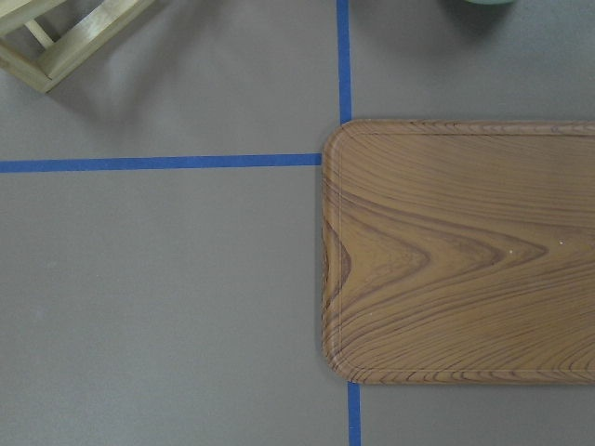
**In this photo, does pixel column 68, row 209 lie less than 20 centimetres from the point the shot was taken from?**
no

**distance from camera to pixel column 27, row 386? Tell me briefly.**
Pixel column 27, row 386 sits about 36 centimetres away.

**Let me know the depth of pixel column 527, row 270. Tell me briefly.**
That's 35 centimetres.

